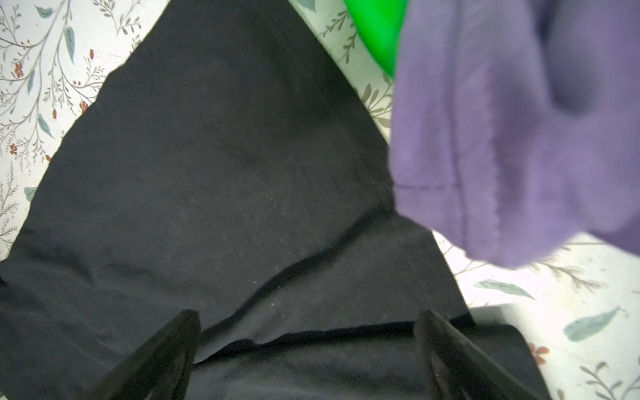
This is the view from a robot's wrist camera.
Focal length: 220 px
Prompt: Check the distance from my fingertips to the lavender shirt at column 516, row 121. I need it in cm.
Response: Approx. 9.1 cm.

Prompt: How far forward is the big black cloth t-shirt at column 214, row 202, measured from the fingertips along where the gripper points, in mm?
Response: Approx. 118 mm.

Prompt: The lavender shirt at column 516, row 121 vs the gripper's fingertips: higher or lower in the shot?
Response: Higher.

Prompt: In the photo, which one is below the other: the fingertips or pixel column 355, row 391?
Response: Pixel column 355, row 391.

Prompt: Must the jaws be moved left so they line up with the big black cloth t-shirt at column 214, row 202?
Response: Yep.

